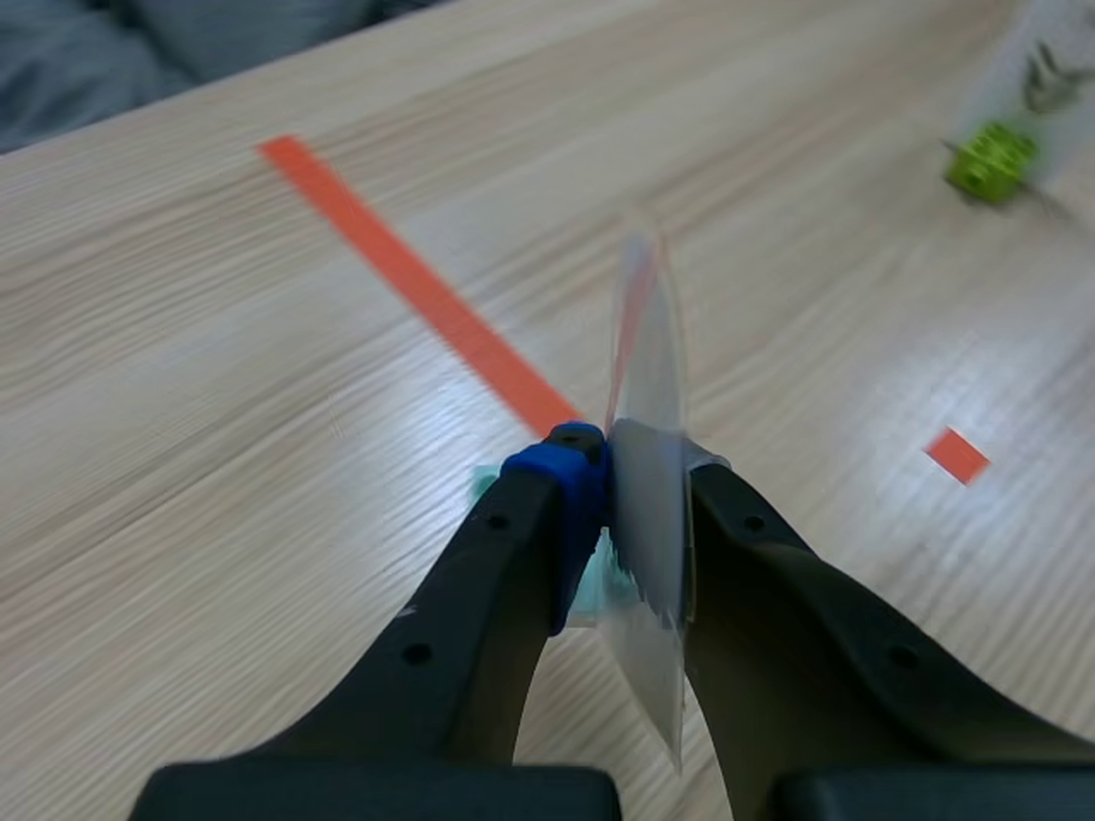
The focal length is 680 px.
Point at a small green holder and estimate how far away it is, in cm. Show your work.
Position in the image: (993, 163)
Opposite edges: (962, 145), (1024, 178)
Size in the image = √((1024 − 962)² + (178 − 145)²) = 70 px
True size ≈ 3.4 cm
Distance = focal length × true size / size in the image = 680 × 3.4 / 70 = 33.0 cm
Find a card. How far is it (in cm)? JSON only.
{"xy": [651, 513], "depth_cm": 10.6}
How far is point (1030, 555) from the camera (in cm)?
24.5
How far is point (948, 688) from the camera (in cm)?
6.1
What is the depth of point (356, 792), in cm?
4.4
